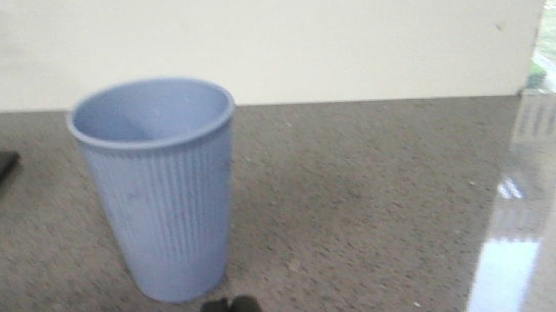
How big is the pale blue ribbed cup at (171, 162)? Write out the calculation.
Real span ≈ 12.1 cm
Edge pixels: (137, 81), (221, 278)
Span in pixels = √((221 - 137)² + (278 - 81)²) = 214 px
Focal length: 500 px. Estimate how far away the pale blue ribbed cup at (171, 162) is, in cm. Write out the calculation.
Distance = focal length · real span / span in pixels = 500 · 12.1 / 214 = 28.3 cm
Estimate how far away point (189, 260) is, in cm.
26.2
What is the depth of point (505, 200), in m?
0.35
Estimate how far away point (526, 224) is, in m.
0.32
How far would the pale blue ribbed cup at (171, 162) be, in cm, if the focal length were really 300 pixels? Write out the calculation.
Distance = focal length · real span / span in pixels = 300 · 12.1 / 214 = 17.0 cm
